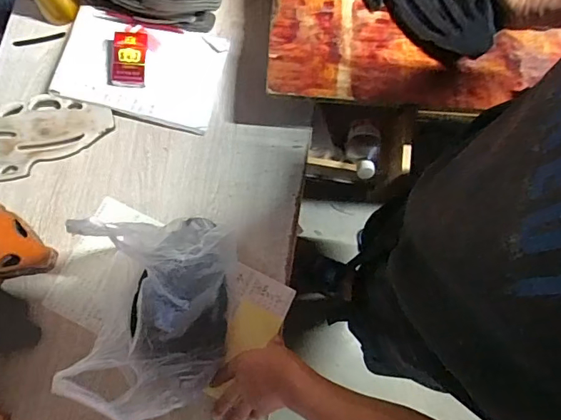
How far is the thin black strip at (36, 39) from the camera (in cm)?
81.7
